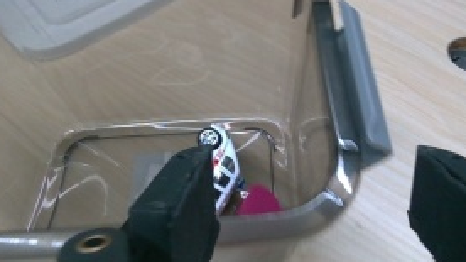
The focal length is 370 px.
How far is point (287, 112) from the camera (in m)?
0.304
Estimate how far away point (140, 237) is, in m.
0.069
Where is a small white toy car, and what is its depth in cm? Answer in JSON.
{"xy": [213, 136], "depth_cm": 25.2}
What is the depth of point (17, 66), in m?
0.252
